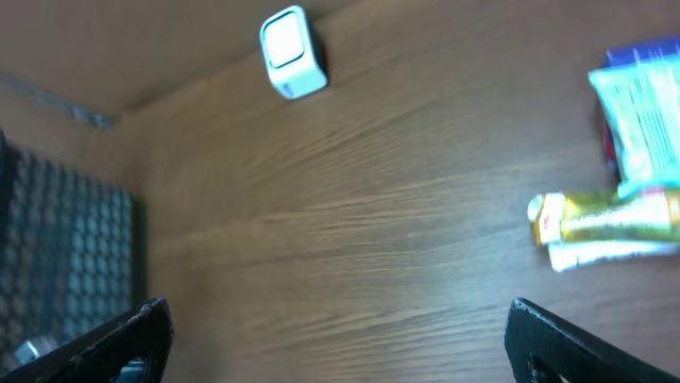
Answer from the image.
which way in the cam pic up or down so the jaws face the teal packet at (639,86)
=> up
